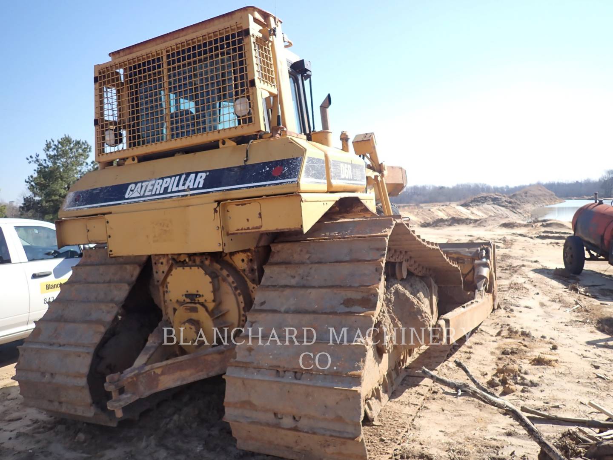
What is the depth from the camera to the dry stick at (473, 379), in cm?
293.4
